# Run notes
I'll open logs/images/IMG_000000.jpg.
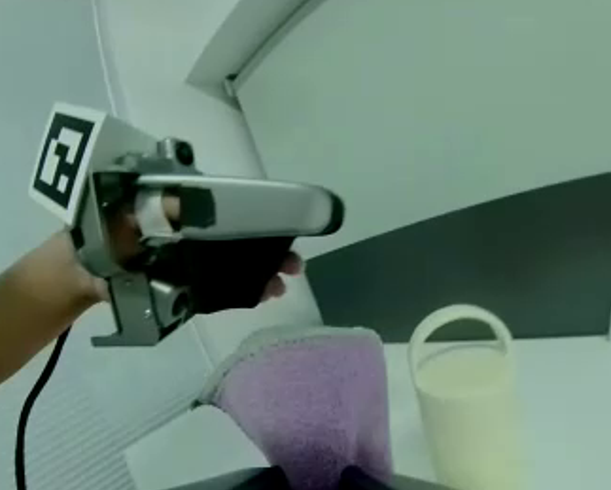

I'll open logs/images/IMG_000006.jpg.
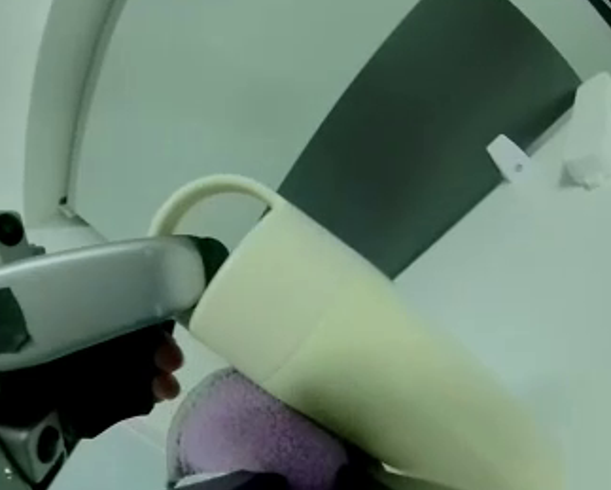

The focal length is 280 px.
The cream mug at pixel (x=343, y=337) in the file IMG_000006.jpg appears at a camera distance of 3 inches.
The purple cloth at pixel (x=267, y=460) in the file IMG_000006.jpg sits 3 inches from the camera.
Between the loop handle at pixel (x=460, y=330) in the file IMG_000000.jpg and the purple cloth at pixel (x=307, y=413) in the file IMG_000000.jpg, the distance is 21 inches.
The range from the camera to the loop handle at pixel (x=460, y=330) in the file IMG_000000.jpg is 20 inches.
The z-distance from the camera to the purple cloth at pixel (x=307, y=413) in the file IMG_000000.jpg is 3 inches.
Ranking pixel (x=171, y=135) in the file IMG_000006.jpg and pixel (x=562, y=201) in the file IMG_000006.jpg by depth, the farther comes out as pixel (x=171, y=135) in the file IMG_000006.jpg.
